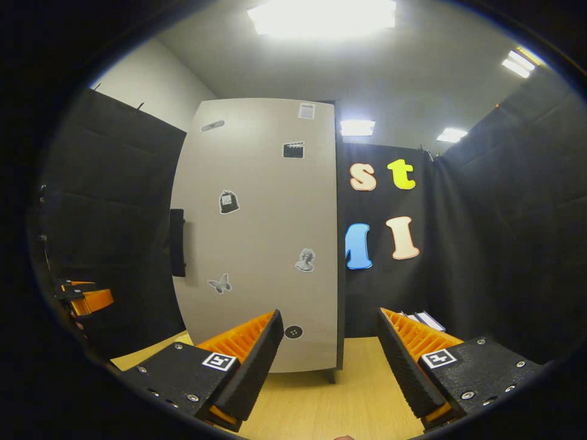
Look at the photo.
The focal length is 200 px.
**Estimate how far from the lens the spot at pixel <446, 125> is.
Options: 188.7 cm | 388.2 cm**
188.7 cm

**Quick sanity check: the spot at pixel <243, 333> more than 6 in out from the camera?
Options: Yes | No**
No

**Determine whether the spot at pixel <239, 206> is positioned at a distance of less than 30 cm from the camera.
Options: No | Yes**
No

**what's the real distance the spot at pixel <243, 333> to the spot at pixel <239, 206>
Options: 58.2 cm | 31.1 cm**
31.1 cm

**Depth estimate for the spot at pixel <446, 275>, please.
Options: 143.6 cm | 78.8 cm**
78.8 cm

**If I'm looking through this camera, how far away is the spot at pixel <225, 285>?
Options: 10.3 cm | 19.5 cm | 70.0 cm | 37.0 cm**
37.0 cm

